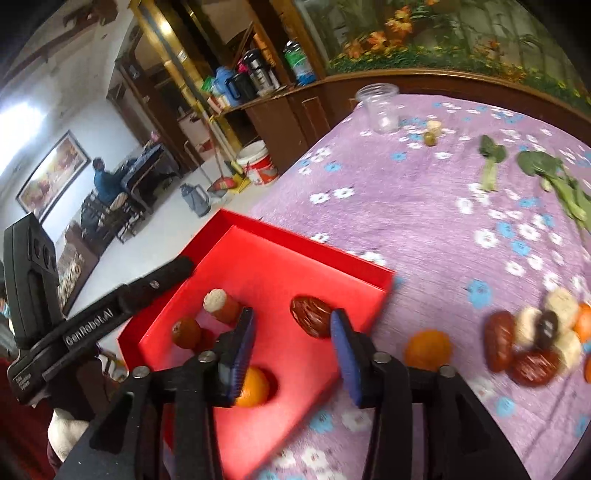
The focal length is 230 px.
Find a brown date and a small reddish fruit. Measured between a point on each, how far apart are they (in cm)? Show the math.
Brown date: pixel (310, 320), depth: about 17.0 cm
Small reddish fruit: pixel (187, 332), depth: about 20.2 cm
Offset across the image: about 12.4 cm
Depth offset = 20.2 - 17.0 = 3.2 cm
Distance = sqrt(offset across the image^2 + depth offset^2) = sqrt(12.4^2 + 3.2^2) = 12.8 cm
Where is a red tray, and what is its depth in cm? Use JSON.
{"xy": [281, 236], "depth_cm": 23.8}
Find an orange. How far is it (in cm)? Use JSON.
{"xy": [255, 388], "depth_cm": 14.6}
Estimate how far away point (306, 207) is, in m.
0.300
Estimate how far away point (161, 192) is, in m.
3.366
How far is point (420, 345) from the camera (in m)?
0.126
